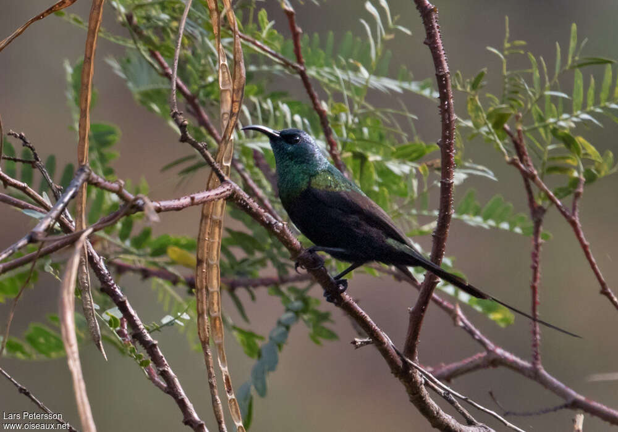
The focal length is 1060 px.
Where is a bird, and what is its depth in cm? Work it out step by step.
Position in the image: (346, 216)
Endpoints: (245, 129), (578, 337)
Apparent size = √((578 − 245)² + (337 − 129)²) = 393 px
True size ≈ 21.5 cm
Distance from the camera = focal length × true size ÷ apparent size = 1060 × 21.5 ÷ 393 = 58.0 cm
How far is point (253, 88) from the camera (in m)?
0.625
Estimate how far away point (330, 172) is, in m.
0.595
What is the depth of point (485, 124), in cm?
54.7
